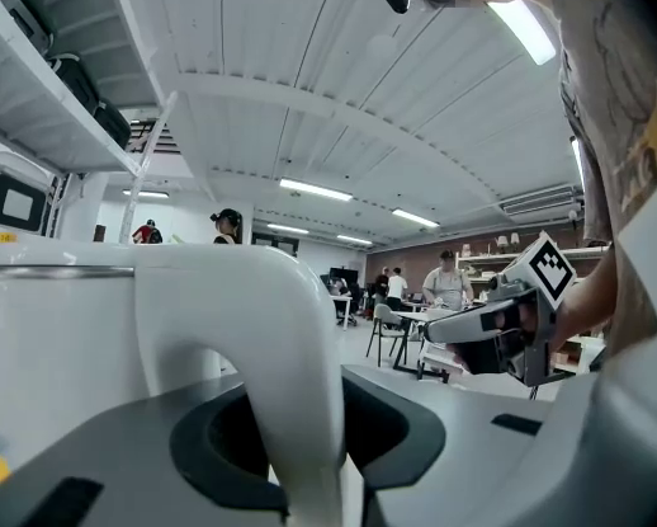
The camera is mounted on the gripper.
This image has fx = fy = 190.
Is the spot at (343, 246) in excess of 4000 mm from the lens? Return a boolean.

true

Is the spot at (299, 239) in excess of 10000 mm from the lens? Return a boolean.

false

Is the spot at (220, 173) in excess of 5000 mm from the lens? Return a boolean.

false

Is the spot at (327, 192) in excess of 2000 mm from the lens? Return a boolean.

true

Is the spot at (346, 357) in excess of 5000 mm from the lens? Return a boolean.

false

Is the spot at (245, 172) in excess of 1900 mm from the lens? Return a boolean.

true

